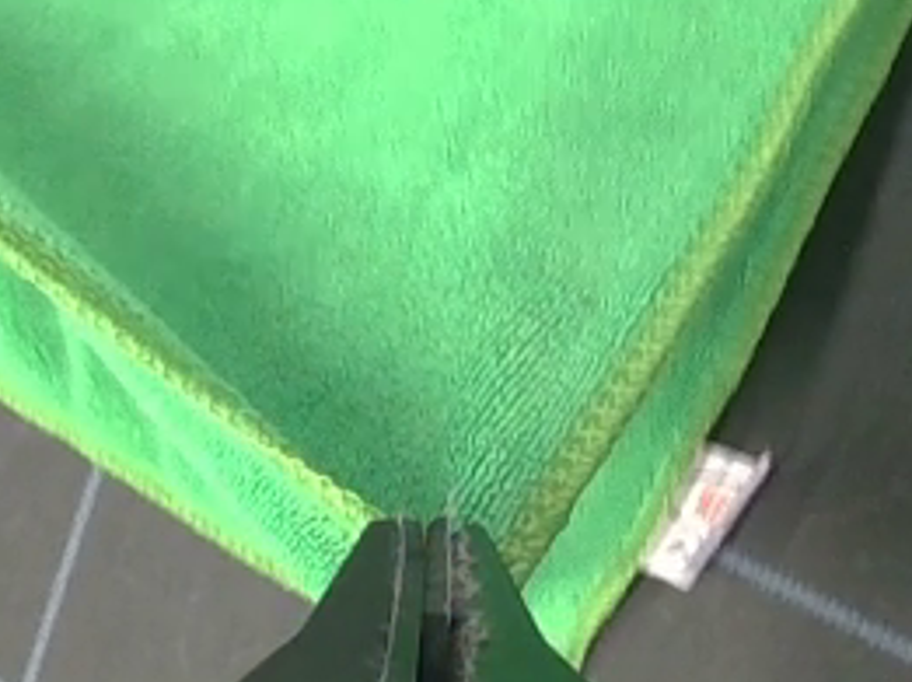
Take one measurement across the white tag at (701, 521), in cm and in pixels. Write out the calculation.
Real size ~ 2.6 cm
Edge pixels: (670, 581), (739, 452)
Size in the image = sqrt((739 - 670)**2 + (581 - 452)**2) = 146 px
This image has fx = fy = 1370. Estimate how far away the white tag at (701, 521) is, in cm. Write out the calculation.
Distance = focal length * real size / size in the image = 1370 * 2.6 / 146 = 24.4 cm
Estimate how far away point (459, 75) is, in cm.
24.0
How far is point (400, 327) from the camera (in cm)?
22.8
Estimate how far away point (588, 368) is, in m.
0.22
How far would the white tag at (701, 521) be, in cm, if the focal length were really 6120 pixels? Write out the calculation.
Distance = focal length * real size / size in the image = 6120 * 2.6 / 146 = 109.0 cm
